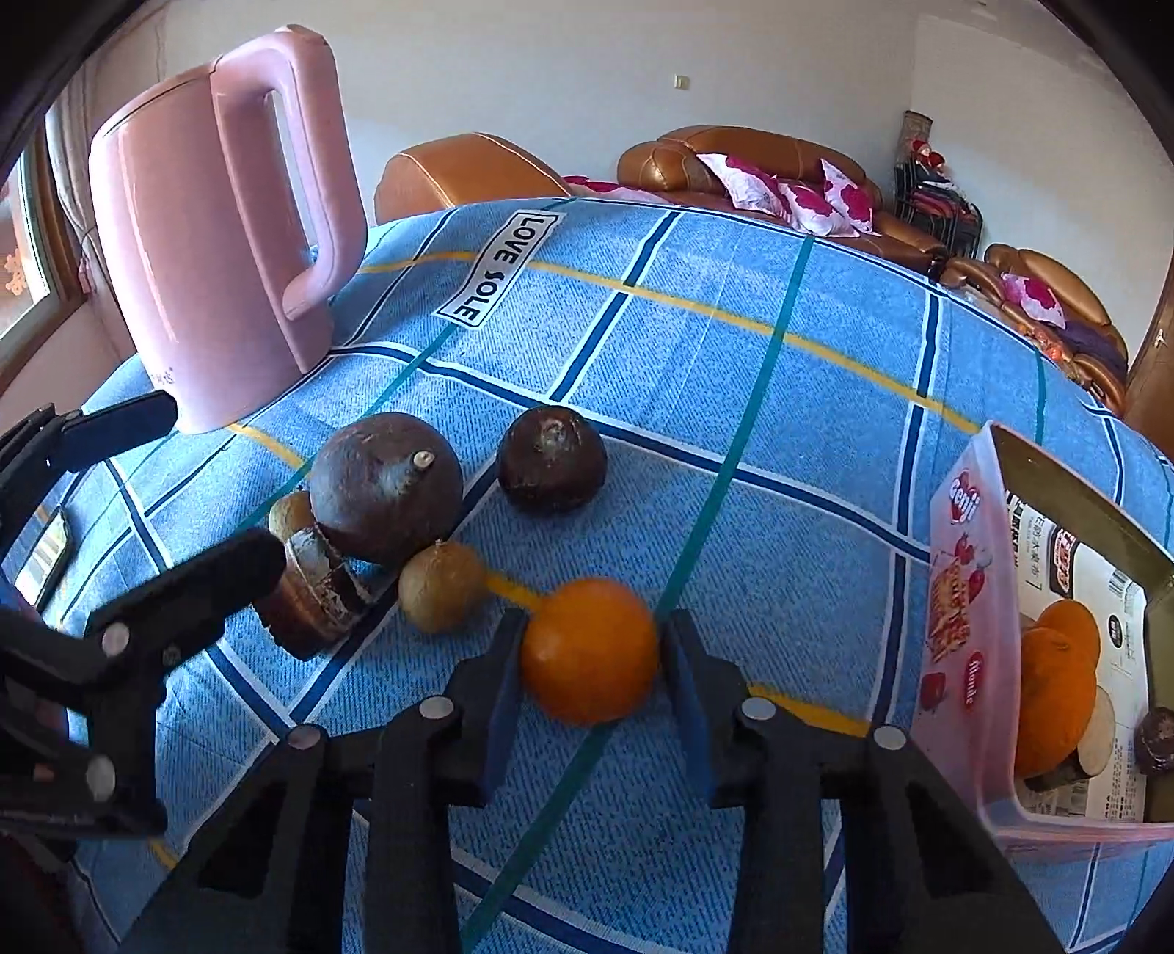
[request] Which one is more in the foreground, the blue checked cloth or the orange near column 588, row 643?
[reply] the orange
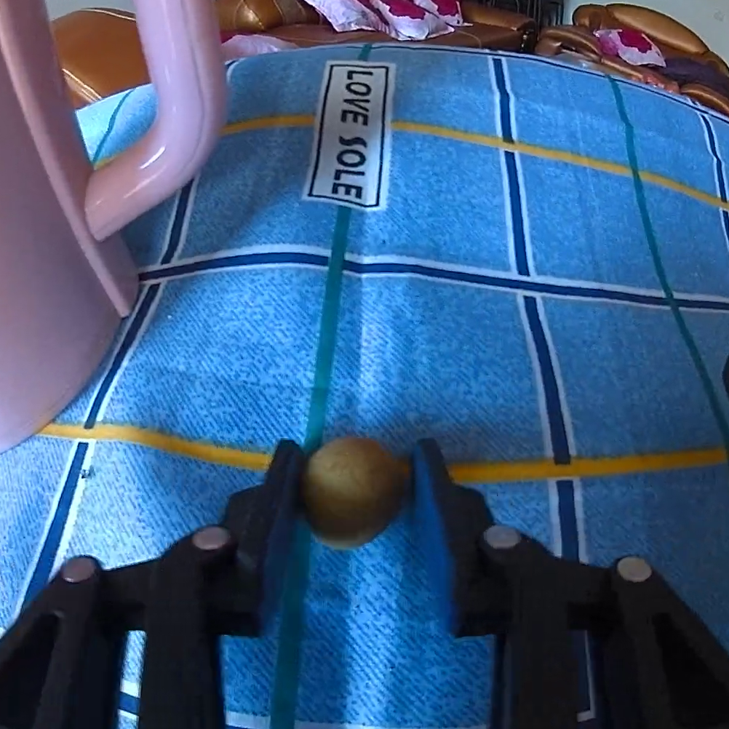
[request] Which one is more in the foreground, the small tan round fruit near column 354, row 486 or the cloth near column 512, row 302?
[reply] the small tan round fruit
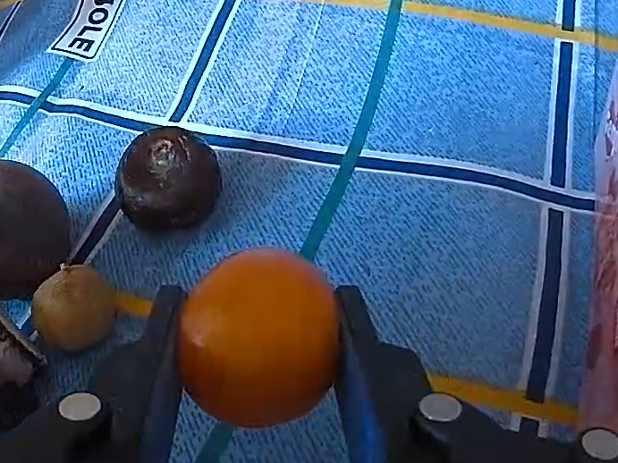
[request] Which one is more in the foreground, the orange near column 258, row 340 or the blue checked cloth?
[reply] the orange
